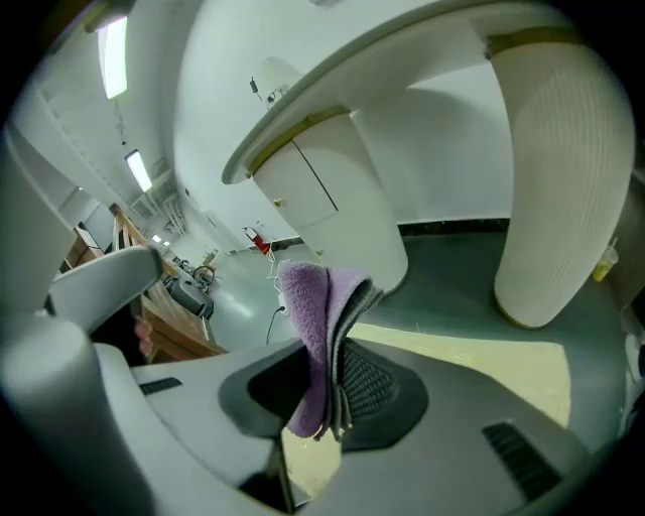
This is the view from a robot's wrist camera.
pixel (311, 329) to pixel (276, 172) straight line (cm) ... 40.3
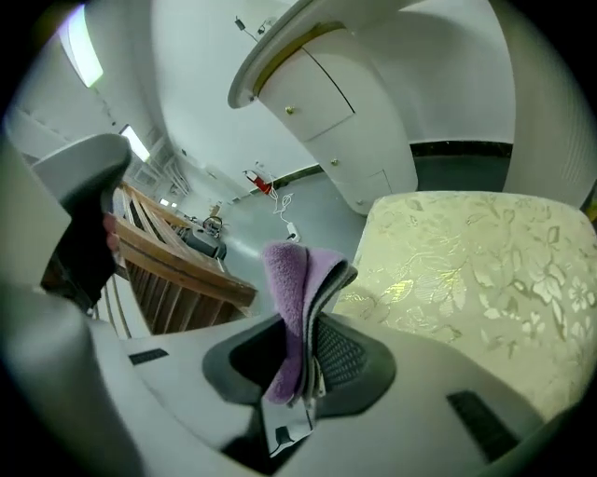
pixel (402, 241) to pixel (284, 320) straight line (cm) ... 14.0
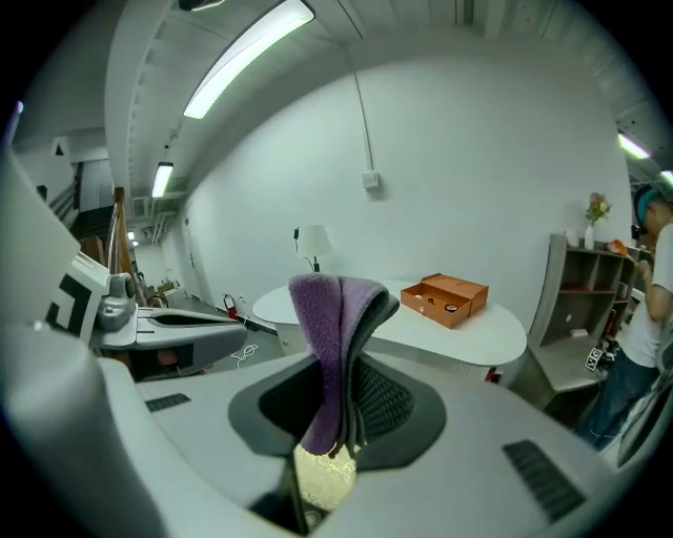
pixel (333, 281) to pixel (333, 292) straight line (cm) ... 0.8
